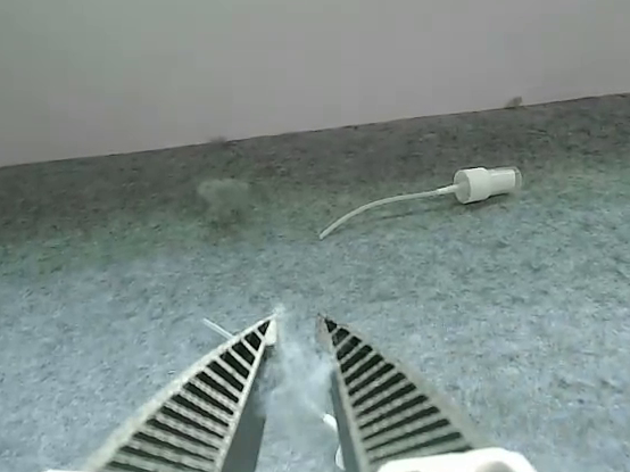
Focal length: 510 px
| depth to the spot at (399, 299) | 28.9 centimetres |
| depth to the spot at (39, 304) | 30.7 centimetres |
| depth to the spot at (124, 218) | 37.4 centimetres |
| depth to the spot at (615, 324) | 26.5 centimetres |
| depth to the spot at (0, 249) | 35.5 centimetres |
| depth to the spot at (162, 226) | 36.3 centimetres |
